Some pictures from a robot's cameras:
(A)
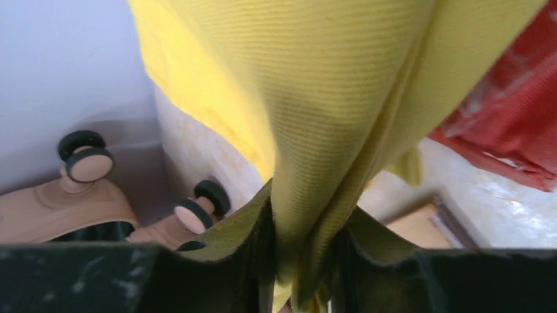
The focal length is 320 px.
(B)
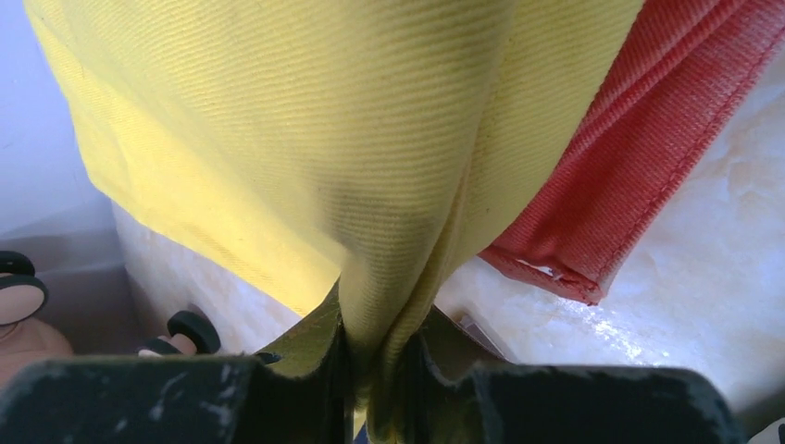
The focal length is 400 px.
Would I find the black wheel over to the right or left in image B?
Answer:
left
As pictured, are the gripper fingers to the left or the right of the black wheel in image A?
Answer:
right
